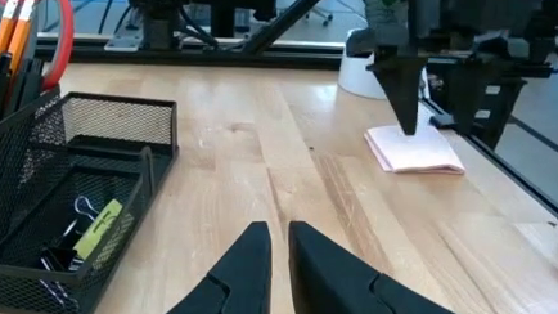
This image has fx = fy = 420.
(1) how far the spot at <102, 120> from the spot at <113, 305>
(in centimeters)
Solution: 20.3 cm
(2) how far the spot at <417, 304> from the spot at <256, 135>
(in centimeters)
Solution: 38.3 cm
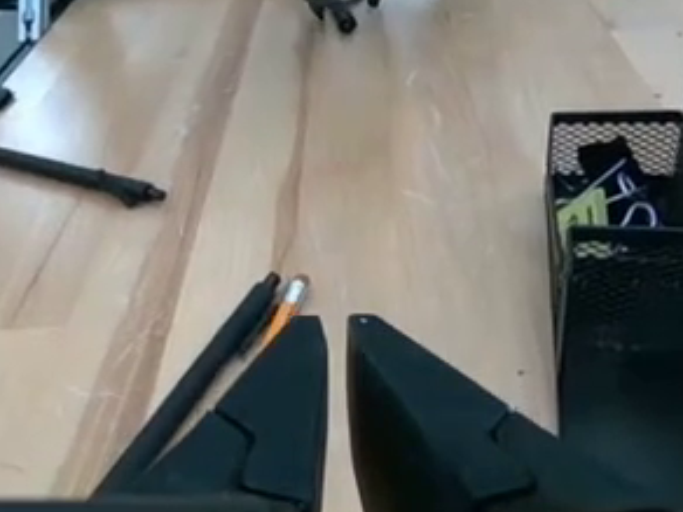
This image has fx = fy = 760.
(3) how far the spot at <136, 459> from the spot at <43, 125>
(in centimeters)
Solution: 28.6 cm
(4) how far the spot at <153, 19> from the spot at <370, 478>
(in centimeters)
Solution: 56.8 cm
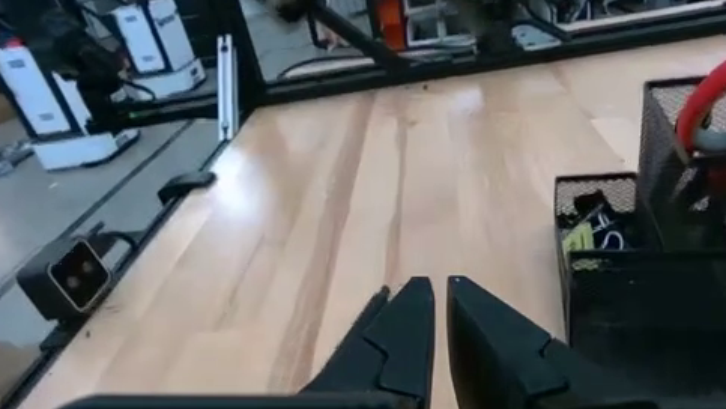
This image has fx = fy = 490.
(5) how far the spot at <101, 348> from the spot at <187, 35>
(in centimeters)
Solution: 388.9 cm
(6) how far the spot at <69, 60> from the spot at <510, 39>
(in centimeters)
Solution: 62.1 cm
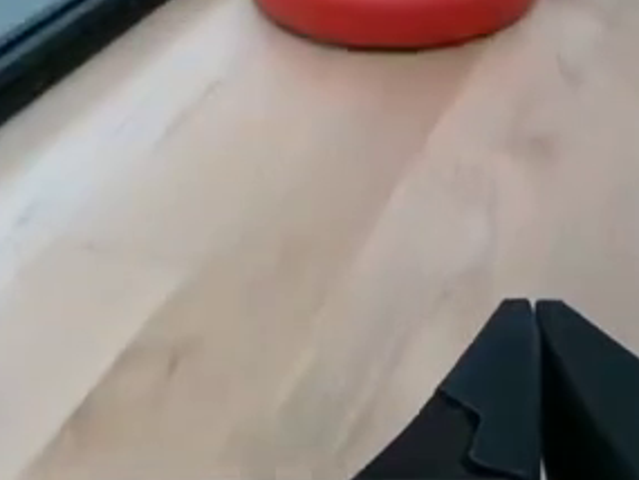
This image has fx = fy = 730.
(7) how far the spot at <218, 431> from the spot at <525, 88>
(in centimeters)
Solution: 18.1 cm
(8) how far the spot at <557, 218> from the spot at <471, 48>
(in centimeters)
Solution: 11.0 cm
